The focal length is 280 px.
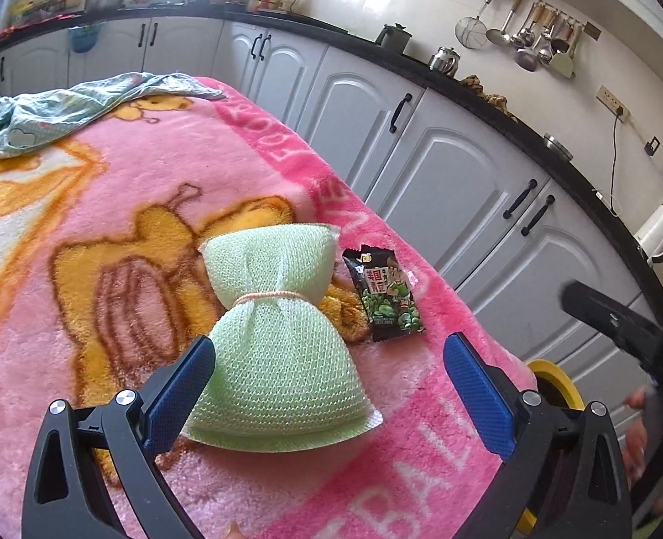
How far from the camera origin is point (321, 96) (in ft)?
2.727

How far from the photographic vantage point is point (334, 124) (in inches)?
33.23

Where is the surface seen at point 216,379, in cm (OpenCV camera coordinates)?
(-4.9, 4.8, 10.7)

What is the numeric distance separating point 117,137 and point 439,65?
103.6 centimetres

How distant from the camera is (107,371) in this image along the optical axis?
0.344 feet

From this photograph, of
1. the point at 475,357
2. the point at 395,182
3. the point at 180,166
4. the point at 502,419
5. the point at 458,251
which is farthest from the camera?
the point at 395,182

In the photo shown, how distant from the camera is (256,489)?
0.100 metres

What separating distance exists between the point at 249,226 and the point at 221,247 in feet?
0.156

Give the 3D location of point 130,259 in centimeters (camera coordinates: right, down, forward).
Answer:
(-13.2, -0.6, 15.1)

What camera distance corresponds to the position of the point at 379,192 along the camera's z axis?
0.834 m

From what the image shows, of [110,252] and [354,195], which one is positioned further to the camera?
[354,195]

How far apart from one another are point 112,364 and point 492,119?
756mm

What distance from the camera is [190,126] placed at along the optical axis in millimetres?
283

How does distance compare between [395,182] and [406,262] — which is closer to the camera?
[406,262]

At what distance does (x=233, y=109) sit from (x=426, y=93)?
524mm

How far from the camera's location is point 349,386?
0.407 ft

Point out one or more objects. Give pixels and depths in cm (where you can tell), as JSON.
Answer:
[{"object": "light green mesh scrubber", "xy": [276, 337]}, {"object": "crumpled pale green cloth", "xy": [52, 110]}, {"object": "pink blanket", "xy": [120, 191], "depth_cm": 18.1}]

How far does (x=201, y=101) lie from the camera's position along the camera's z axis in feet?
1.123
